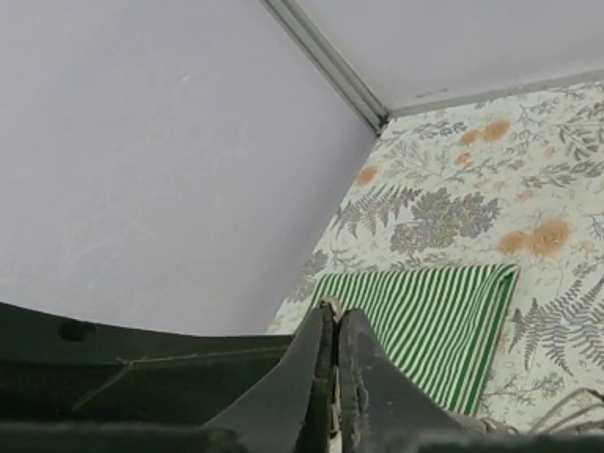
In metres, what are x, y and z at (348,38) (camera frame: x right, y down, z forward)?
(0.071, -0.284, 0.938)

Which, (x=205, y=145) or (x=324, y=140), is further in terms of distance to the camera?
(x=324, y=140)

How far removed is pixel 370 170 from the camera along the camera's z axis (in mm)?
927

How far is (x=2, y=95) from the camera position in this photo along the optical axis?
724 mm

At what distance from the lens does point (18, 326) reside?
168 mm

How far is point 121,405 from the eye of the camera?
0.566 ft

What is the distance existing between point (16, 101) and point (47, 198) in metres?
0.116

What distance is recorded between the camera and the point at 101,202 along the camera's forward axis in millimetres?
788

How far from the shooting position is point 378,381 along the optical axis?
3.80 inches

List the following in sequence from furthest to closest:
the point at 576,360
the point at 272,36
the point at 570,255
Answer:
the point at 272,36, the point at 570,255, the point at 576,360

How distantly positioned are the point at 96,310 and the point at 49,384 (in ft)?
2.145

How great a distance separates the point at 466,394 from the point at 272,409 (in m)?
0.492

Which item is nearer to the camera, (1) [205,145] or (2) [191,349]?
(2) [191,349]

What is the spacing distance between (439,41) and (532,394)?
1.703 ft

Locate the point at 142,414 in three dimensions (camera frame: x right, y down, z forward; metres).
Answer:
(-0.045, 0.054, 0.176)

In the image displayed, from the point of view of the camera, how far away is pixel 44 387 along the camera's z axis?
0.165m

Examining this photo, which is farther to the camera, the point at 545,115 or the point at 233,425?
the point at 545,115

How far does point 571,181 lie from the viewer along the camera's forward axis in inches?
24.99

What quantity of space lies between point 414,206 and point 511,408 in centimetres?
33.7

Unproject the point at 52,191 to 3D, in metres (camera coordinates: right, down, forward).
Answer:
(-0.296, -0.042, 0.755)

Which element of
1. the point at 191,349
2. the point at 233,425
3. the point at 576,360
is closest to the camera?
the point at 233,425

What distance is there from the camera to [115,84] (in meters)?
0.800

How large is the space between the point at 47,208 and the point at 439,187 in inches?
18.92
